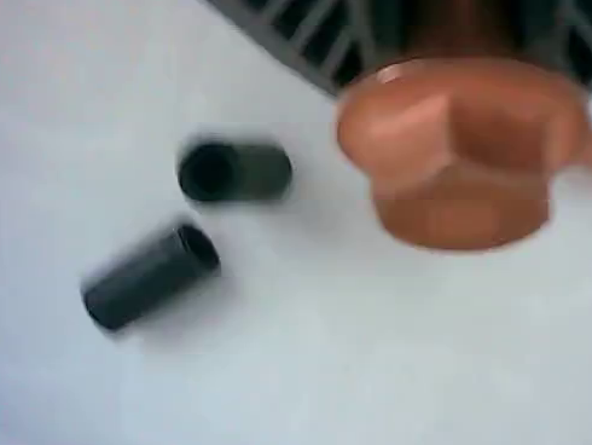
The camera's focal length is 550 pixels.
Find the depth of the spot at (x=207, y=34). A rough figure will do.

29 cm.

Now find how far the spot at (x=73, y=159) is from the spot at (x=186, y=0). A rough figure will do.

10 cm.

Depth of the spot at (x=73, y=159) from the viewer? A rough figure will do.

28 cm.

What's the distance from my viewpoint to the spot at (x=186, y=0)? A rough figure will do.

29 cm.

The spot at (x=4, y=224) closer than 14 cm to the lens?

No.

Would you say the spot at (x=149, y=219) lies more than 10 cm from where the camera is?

Yes.

